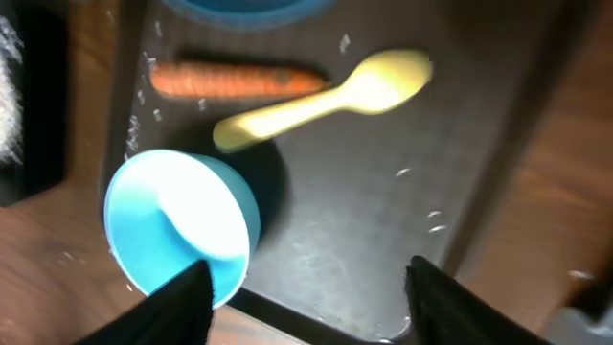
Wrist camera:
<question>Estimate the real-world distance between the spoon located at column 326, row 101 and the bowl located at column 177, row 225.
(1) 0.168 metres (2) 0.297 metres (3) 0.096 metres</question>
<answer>(1)</answer>
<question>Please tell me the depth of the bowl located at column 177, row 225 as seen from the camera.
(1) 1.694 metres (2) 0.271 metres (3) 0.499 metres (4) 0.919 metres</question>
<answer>(2)</answer>
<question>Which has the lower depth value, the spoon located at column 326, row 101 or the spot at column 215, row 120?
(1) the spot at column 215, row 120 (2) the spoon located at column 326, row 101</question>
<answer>(2)</answer>
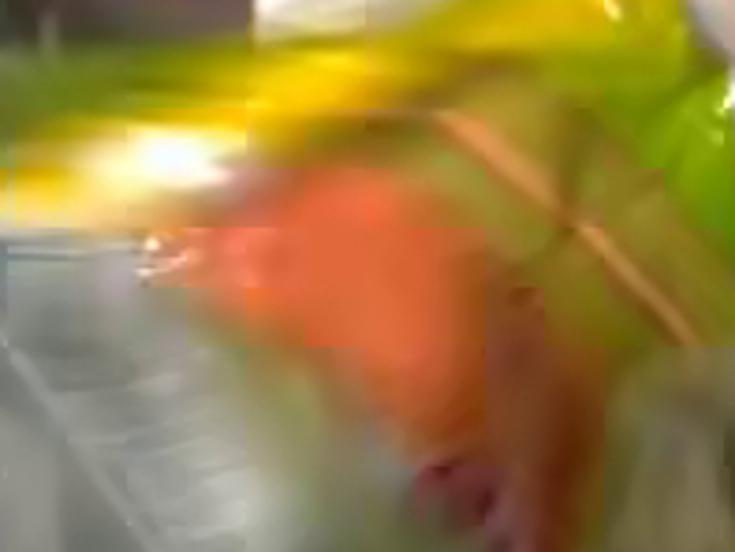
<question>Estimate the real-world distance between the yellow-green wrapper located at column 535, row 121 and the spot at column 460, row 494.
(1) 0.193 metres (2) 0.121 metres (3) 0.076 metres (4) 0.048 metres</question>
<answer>(4)</answer>
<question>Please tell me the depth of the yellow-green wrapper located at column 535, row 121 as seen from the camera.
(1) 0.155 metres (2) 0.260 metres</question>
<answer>(1)</answer>
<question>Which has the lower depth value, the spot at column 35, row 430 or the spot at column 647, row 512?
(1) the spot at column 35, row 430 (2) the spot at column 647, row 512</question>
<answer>(2)</answer>
